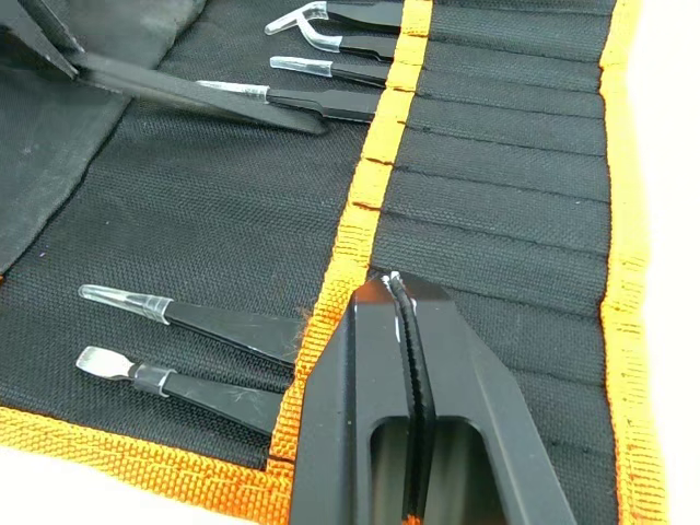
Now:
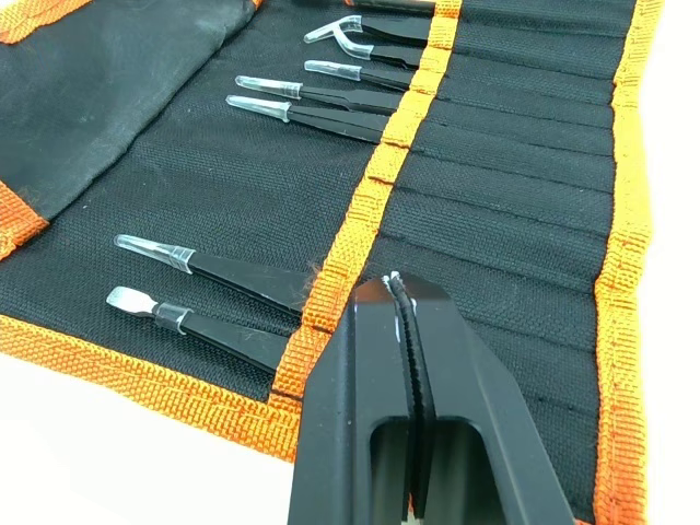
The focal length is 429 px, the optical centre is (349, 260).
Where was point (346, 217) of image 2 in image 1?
[333, 252]
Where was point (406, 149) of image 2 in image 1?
[389, 165]
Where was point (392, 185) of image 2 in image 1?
[378, 211]
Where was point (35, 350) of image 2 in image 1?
[1, 438]
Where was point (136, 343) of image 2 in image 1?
[113, 415]
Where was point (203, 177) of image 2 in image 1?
[170, 212]
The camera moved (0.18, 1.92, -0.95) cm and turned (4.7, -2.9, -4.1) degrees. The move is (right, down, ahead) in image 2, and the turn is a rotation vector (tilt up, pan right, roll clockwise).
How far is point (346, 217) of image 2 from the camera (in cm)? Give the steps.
In image 1: (333, 252)
Lens distortion: small
Without the rotation = (333, 252) rotated by (-4.7, 2.9, 4.1) degrees = (354, 287)
Parallax in y = 287 - 217 = 70 px
Pixels from centre = 287 - 260 = 27 px
Depth = (focal length * move down - pixels from centre * move ahead) / parallax = (429 * 1.92 - 27 * (-0.95)) / 70 = (823.68 - (-25.65)) / 70 = 849.33 / 70 = 12.1 cm
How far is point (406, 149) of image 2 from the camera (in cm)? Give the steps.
In image 1: (389, 165)
Lens distortion: small
Without the rotation = (389, 165) rotated by (-4.7, 2.9, 4.1) degrees = (416, 205)
Parallax in y = 205 - 149 = 56 px
Pixels from centre = 205 - 260 = -55 px
Depth = (focal length * move down - pixels from centre * move ahead) / parallax = (429 * 1.92 - (-55) * (-0.95)) / 56 = (823.68 - 52.25) / 56 = 771.43 / 56 = 13.8 cm
